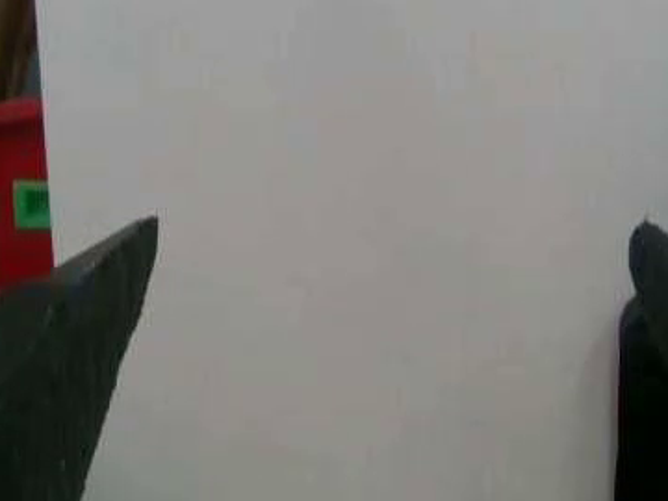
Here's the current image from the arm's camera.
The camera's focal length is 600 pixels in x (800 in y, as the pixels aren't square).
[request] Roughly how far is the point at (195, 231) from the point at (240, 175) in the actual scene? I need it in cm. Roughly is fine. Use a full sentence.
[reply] A string stretched from the point at (195, 231) to the point at (240, 175) would measure 5 cm.
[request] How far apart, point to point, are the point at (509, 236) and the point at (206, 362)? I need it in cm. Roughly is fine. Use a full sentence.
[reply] The real-world distance between the point at (509, 236) and the point at (206, 362) is approximately 26 cm.
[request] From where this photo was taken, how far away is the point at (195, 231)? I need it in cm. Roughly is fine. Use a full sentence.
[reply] The point at (195, 231) appears at a camera distance of 49 cm.
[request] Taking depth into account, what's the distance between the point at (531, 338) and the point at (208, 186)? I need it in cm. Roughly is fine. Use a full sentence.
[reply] The Euclidean distance from the point at (531, 338) to the point at (208, 186) measures 27 cm.
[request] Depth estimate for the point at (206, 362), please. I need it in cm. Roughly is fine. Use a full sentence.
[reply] The point at (206, 362) has a depth from the camera of 50 cm.
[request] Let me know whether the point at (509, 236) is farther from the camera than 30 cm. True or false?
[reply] True
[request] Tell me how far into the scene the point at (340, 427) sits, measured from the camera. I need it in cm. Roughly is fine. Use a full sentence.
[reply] The estimated depth of the point at (340, 427) from the camera is 49 cm.
